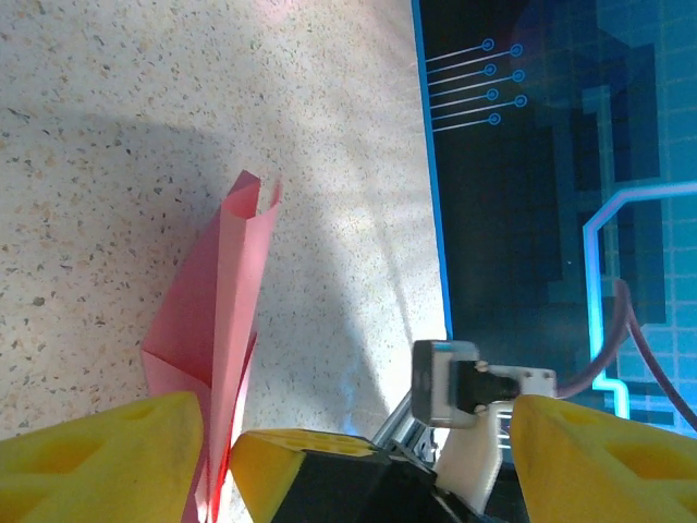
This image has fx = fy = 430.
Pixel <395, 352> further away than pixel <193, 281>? Yes.
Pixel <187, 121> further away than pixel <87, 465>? Yes.
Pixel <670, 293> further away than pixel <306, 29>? Yes.
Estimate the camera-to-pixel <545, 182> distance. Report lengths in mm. Around 633 mm.
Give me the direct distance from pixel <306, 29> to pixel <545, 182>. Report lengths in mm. Around 450 mm.
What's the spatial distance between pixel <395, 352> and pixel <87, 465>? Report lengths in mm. Around 411 mm.
